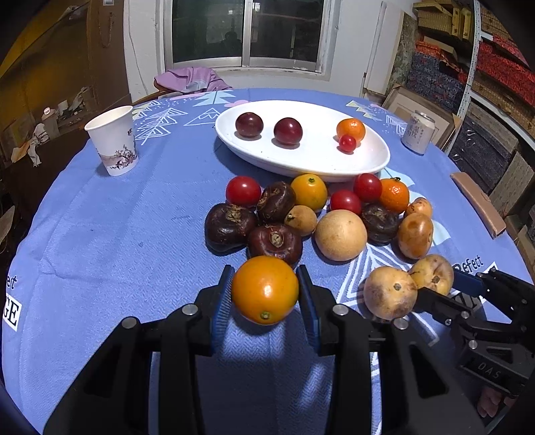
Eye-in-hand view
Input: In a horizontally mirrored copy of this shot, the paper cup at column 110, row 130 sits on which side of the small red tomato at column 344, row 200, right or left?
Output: right
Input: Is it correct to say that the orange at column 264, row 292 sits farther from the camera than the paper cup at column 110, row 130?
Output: no
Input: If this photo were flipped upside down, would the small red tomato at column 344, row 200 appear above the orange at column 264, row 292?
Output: no
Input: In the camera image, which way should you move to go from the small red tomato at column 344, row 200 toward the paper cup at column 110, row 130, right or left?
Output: left
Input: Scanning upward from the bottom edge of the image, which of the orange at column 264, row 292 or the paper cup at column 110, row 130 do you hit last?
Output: the paper cup
